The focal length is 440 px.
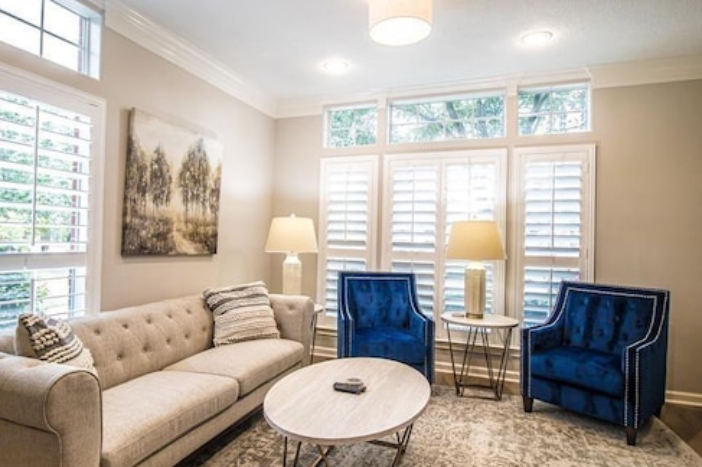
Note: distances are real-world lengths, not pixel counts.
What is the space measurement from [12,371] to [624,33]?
4.10 metres

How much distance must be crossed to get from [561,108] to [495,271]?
1.58 metres

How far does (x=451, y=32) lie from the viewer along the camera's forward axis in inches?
127

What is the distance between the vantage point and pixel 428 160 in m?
4.31

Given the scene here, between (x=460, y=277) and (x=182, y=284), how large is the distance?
2490mm

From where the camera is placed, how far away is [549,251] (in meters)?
3.97

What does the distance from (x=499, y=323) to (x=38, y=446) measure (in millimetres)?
3062

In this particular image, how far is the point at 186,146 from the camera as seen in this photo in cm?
340

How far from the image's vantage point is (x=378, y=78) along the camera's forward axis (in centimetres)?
418

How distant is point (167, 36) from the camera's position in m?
3.18

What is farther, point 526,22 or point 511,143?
point 511,143

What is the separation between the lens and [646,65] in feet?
12.4

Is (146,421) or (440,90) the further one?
(440,90)

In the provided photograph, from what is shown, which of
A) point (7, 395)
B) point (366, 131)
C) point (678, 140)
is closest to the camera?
point (7, 395)

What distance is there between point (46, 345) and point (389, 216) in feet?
10.3

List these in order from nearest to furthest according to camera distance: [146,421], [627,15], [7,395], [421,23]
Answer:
[7,395]
[146,421]
[421,23]
[627,15]

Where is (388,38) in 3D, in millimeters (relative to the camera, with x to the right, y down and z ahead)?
(208, -1115, 2540)

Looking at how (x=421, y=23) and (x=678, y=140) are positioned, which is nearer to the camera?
(x=421, y=23)

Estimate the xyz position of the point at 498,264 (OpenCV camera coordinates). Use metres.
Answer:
(1.33, 0.28, 4.10)

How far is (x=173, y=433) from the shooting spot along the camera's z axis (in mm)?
1978

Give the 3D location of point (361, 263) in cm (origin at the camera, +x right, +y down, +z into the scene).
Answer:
(9, 30, 451)

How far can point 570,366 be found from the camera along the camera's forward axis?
3103 millimetres

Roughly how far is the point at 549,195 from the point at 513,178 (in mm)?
337
